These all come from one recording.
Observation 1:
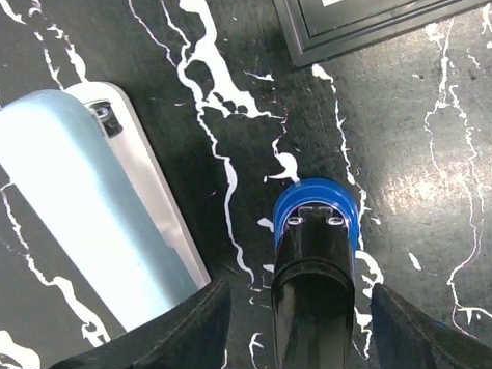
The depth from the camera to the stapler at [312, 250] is 13.6 cm.
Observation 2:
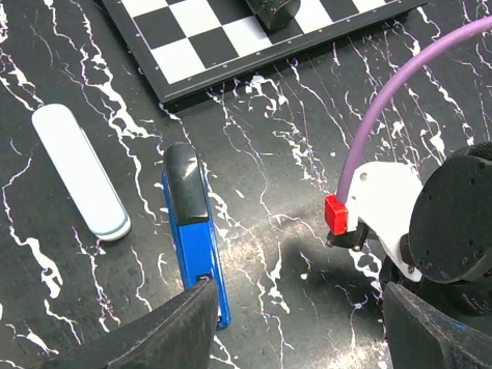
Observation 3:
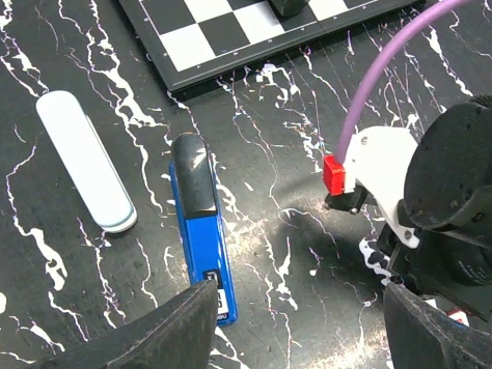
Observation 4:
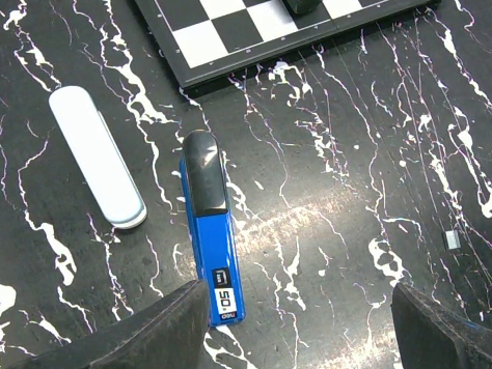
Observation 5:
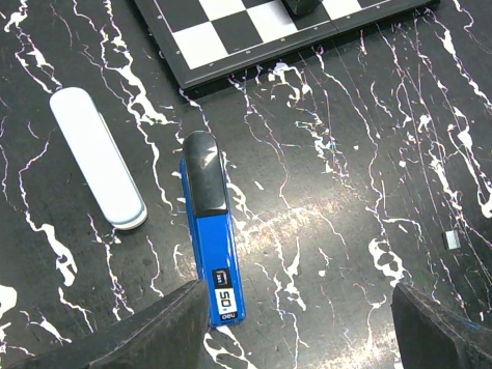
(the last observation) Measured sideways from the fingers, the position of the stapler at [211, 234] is 6.7 cm left.
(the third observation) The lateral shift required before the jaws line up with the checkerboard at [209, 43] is 8.3 cm left.
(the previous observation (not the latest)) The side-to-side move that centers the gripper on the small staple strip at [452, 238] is 14.5 cm right.
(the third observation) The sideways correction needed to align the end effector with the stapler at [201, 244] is 7.4 cm left.
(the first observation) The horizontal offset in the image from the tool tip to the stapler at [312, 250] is 0.5 cm right.
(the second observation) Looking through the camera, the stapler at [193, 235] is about 30.8 cm away.
